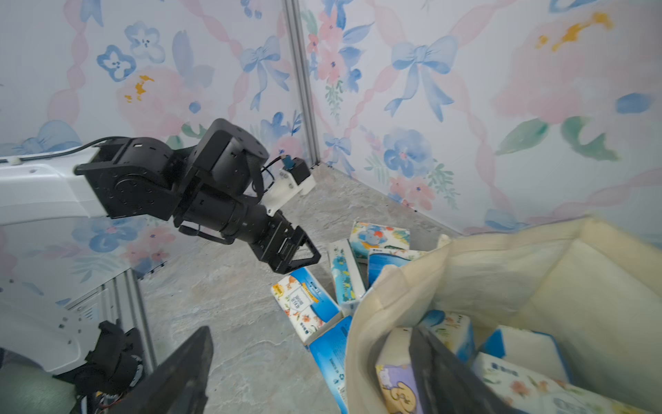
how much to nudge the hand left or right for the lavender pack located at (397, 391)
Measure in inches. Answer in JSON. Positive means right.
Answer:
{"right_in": 3.2}
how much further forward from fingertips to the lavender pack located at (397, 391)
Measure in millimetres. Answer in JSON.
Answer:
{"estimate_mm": 71}
